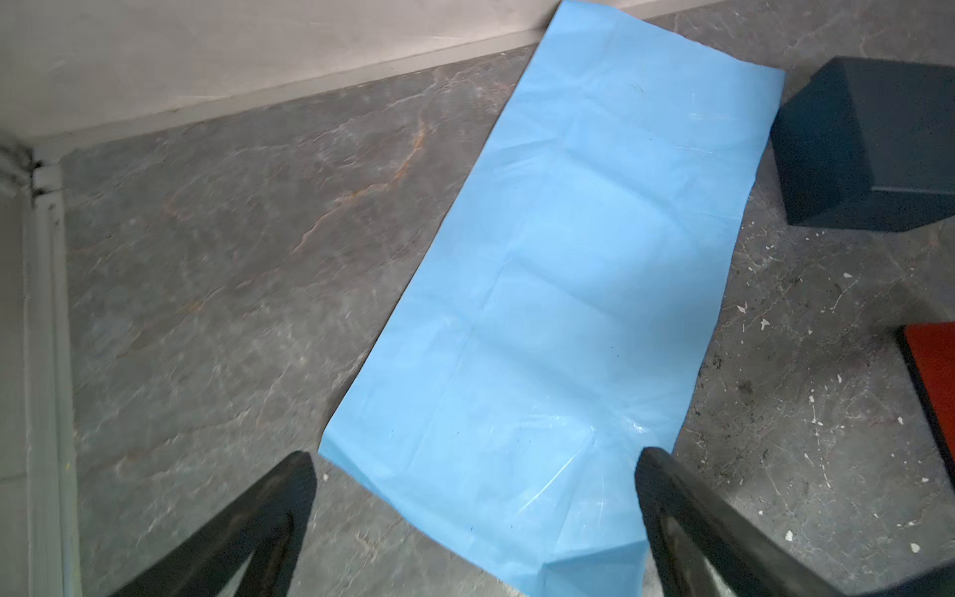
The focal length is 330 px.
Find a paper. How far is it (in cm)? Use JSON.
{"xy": [532, 365], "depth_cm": 29.8}
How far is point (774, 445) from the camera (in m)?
0.295
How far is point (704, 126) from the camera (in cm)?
37.1
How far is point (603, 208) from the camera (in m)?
0.340
